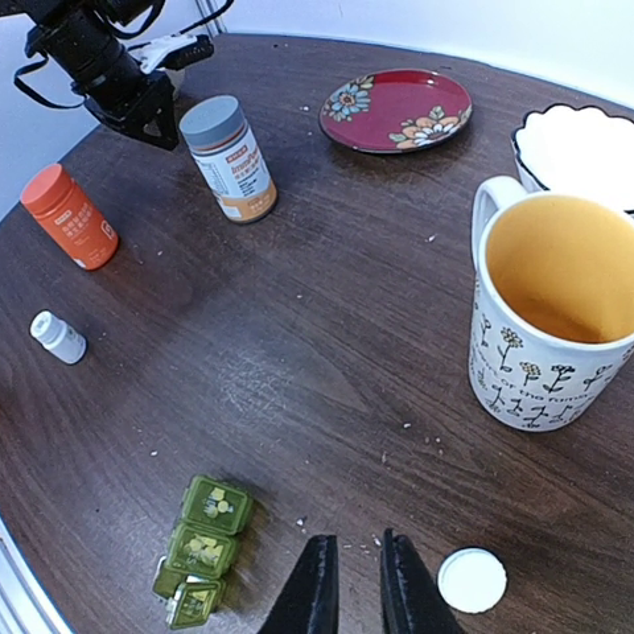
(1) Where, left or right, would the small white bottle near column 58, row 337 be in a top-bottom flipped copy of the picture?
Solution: Left
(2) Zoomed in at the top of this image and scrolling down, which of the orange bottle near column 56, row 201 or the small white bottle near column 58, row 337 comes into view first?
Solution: The orange bottle
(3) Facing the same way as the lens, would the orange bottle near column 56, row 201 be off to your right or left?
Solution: Left
